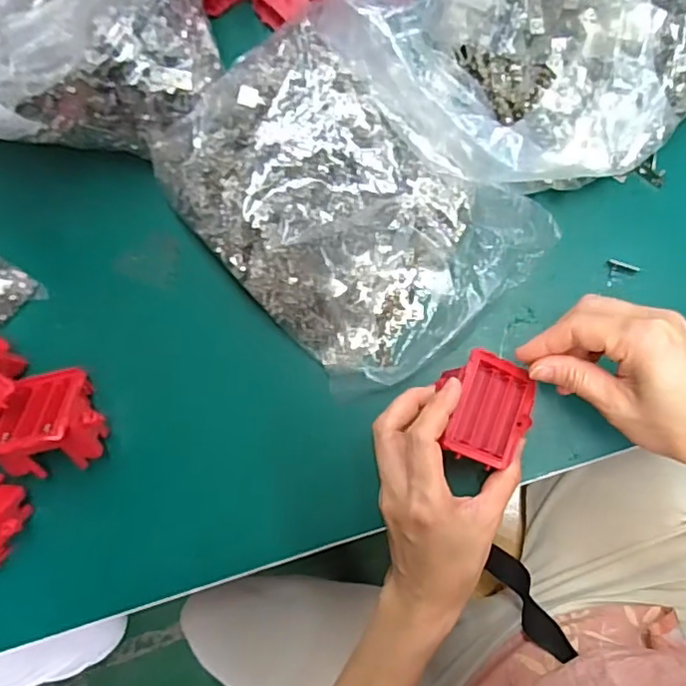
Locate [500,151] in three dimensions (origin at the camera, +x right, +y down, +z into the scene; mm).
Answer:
(91, -103, 332)

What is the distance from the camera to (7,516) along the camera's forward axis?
402mm

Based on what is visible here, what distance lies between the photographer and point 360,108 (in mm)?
395

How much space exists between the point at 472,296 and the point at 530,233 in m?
0.058

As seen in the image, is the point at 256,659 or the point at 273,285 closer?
the point at 273,285

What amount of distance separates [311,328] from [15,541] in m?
0.237

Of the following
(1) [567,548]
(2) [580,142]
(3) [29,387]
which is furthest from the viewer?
(1) [567,548]

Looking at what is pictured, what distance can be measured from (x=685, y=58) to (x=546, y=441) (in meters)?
0.259

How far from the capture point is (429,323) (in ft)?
1.324

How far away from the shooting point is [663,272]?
422 millimetres

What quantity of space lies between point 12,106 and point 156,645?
3.374 ft

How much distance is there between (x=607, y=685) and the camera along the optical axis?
29.7 cm

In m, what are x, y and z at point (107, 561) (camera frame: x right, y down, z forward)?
(-0.151, 0.152, 0.418)

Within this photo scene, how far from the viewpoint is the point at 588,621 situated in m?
0.389

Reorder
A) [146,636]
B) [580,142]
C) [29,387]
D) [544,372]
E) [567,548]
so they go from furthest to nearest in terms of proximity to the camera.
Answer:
[146,636] → [567,548] → [29,387] → [580,142] → [544,372]

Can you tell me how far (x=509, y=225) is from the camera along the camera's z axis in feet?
1.259

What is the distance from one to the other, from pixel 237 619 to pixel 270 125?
505 millimetres

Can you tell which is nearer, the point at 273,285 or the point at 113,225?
the point at 273,285

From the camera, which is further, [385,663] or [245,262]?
[245,262]

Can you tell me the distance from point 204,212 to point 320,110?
9.5 centimetres

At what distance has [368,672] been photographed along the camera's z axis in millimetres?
345

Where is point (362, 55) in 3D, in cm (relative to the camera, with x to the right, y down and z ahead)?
(1.8, -15.3, 35.4)

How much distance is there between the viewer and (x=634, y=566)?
441mm
